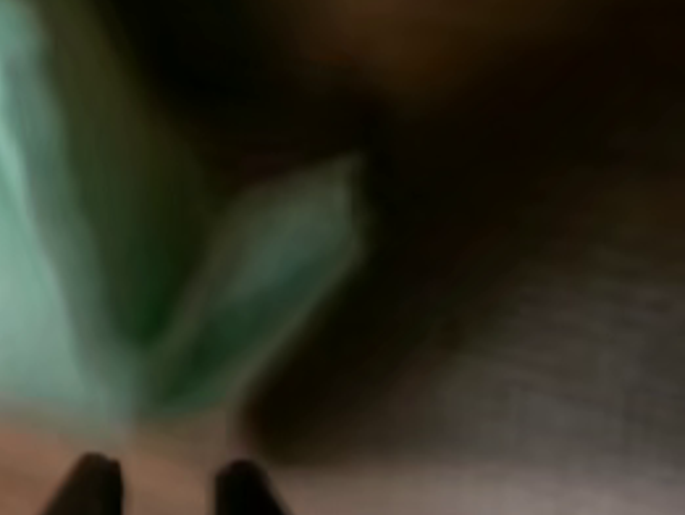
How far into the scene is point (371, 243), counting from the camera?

7.0 cm.

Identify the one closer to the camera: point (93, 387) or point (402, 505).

Point (93, 387).

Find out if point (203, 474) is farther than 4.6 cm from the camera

Yes.

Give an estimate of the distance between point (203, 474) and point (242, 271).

4.8 cm.

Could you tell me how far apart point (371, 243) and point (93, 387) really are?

2.6 cm.

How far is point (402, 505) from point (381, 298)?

3.2 cm.

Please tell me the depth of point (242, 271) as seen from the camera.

7.1 cm.

